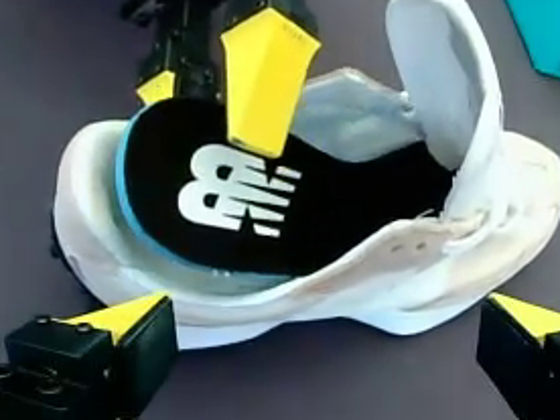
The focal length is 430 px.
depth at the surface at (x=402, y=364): 22.8 cm.
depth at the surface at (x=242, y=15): 12.8 cm.
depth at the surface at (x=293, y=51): 13.0 cm.
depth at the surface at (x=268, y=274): 14.9 cm.
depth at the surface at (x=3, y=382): 6.3 cm.
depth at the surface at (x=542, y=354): 7.1 cm.
